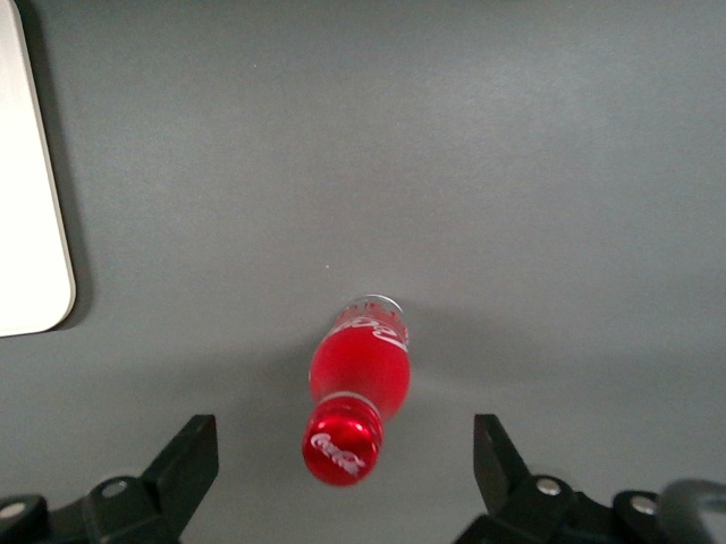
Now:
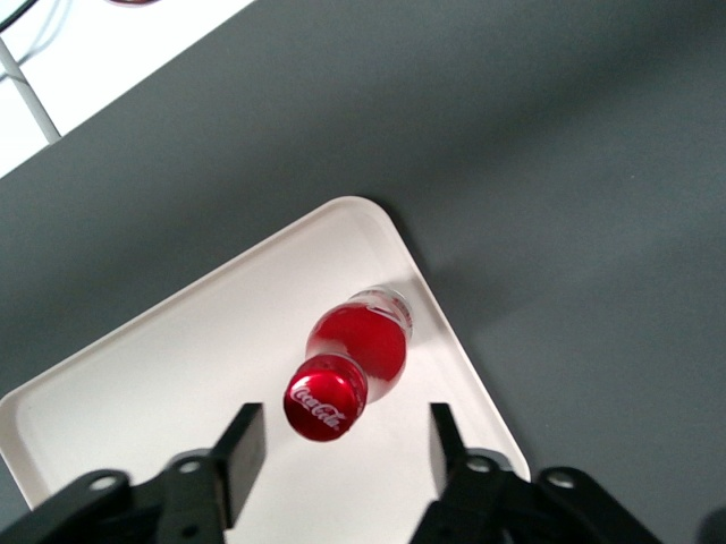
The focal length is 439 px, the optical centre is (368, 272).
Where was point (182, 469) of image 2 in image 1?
on the gripper
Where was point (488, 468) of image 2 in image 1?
on the gripper
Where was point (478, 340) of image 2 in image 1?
[67, 167]
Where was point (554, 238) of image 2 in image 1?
[165, 97]
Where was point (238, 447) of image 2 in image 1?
on the gripper
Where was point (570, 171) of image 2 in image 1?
[200, 39]
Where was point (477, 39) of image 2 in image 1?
out of view
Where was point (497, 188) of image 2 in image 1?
[130, 28]
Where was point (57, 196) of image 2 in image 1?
out of view
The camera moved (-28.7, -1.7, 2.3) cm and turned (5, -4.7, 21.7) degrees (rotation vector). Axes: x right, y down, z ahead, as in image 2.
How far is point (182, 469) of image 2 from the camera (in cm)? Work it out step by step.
Match in image 1: it moves with the camera, so can't triangulate
Depth by eye ≈ 10.4 cm
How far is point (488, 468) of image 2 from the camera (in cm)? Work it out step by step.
Match in image 1: it moves with the camera, so can't triangulate
Depth by eye ≈ 10.2 cm
